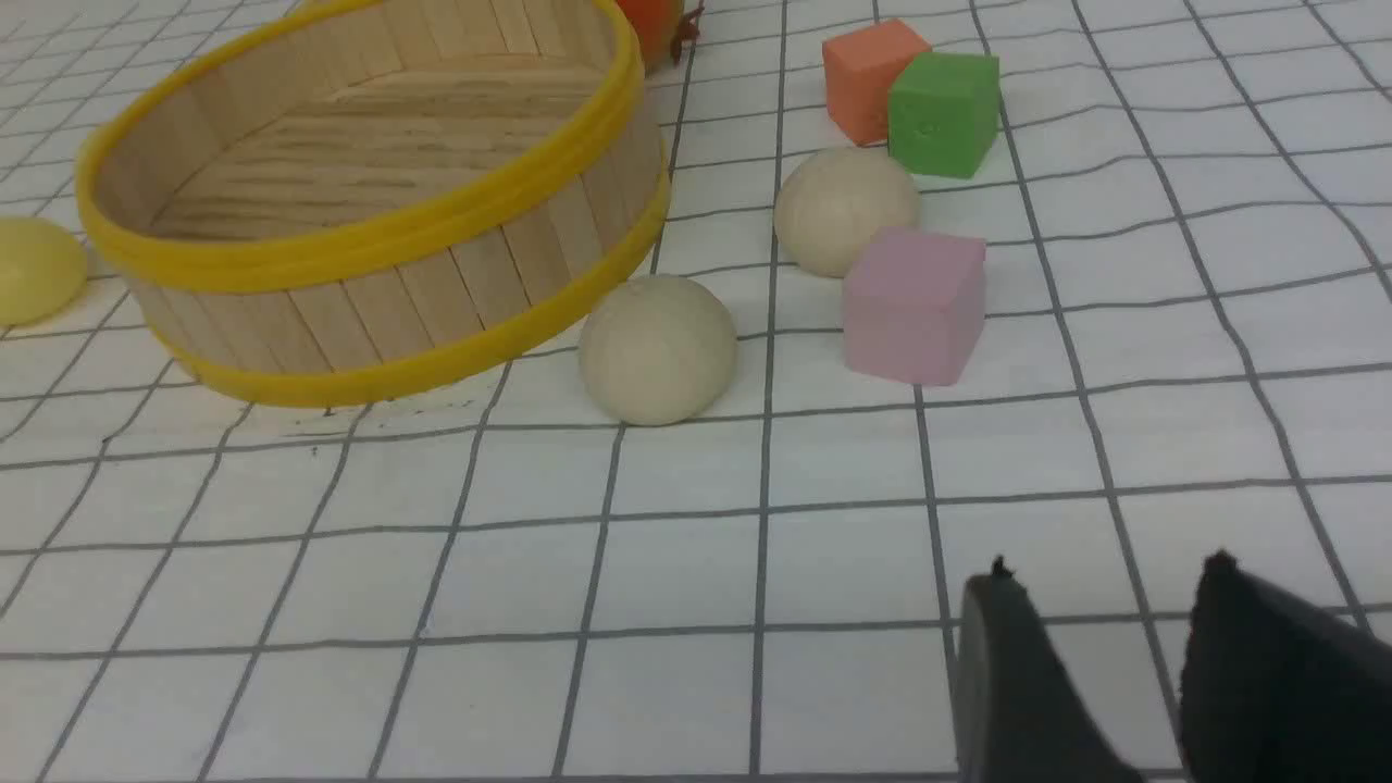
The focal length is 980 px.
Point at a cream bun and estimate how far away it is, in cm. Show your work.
Location: (656, 348)
Opposite edges: (578, 360), (737, 339)
Apparent span = √((737 - 578)² + (360 - 339)²) = 160 px
Actual span ≈ 5.3 cm
Distance from the camera = focal length × actual span / apparent span = 980 × 5.3 / 160 = 32.5 cm
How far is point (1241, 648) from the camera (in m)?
0.10
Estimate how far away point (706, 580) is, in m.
0.28
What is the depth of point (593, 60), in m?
0.44
